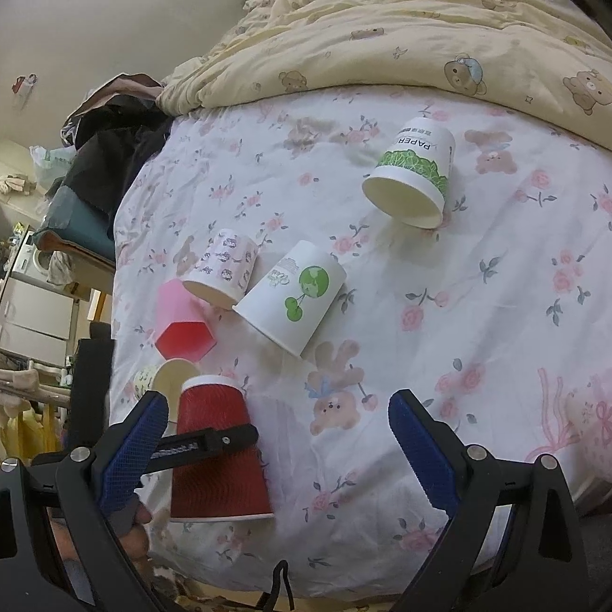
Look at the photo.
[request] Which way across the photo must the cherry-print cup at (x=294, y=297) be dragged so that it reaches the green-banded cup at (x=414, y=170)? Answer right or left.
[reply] right
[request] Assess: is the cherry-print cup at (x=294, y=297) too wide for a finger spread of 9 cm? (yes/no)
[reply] no
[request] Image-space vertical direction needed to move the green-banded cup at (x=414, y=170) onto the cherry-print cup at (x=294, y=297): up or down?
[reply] down
